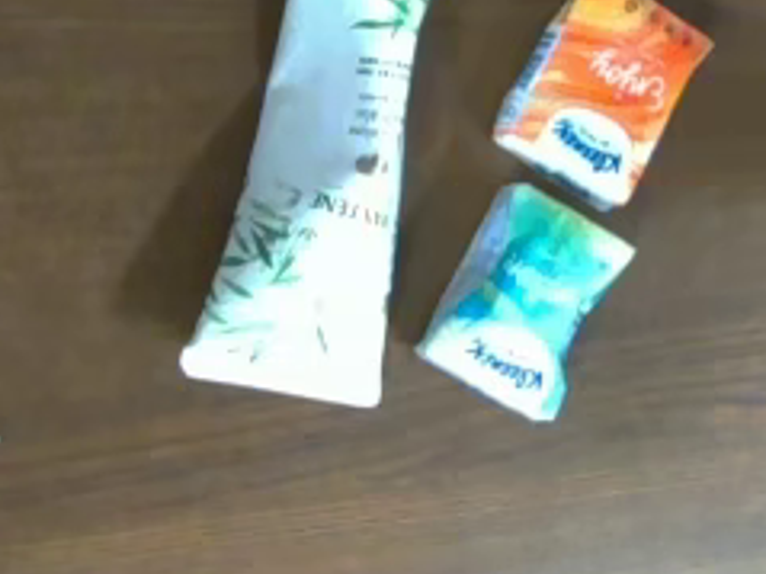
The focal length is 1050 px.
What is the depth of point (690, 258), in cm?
41.7
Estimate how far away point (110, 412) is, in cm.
36.7
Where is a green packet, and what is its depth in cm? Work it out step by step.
Position in the image: (540, 270)
Opposite edges: (481, 393), (572, 210)
Apparent size = sqrt((572 - 481)^2 + (393 - 210)^2) = 204 px
Real size ≈ 7.3 cm
Distance = focal length * real size / apparent size = 1050 * 7.3 / 204 = 37.6 cm
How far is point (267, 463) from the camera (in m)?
0.377
